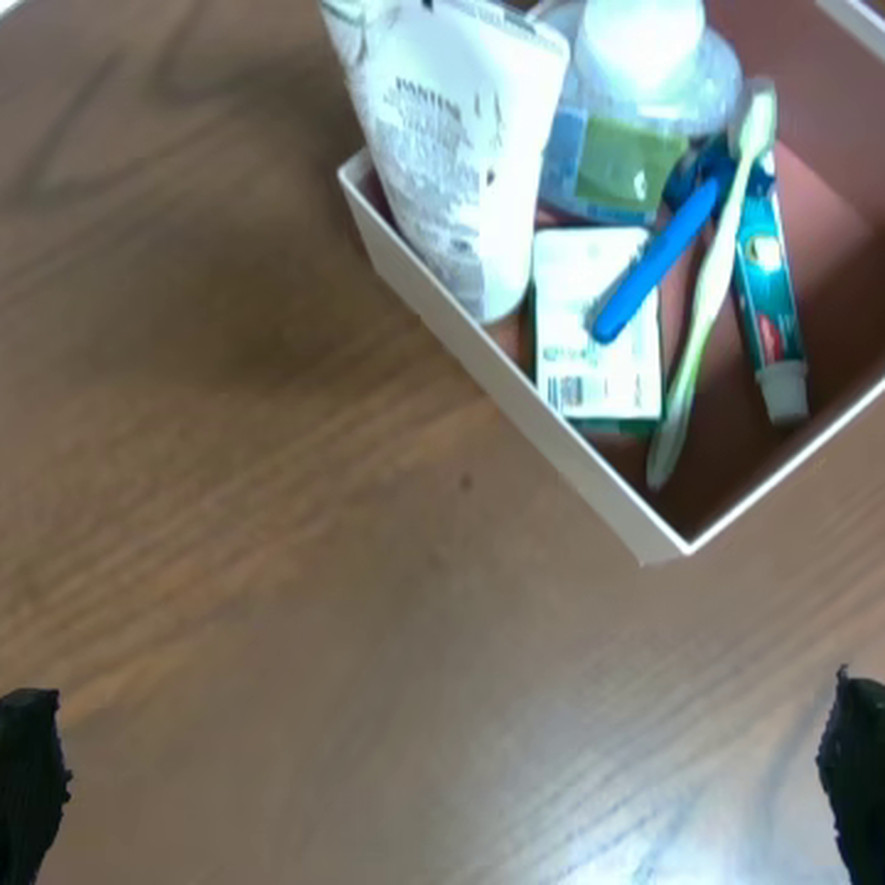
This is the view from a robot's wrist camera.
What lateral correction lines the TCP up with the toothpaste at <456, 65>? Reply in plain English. Estimate: 0.8 cm right.
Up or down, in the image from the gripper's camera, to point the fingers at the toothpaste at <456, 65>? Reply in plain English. Direction: up.
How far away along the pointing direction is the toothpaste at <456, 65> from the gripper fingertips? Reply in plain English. The toothpaste at <456, 65> is 15.2 cm ahead.
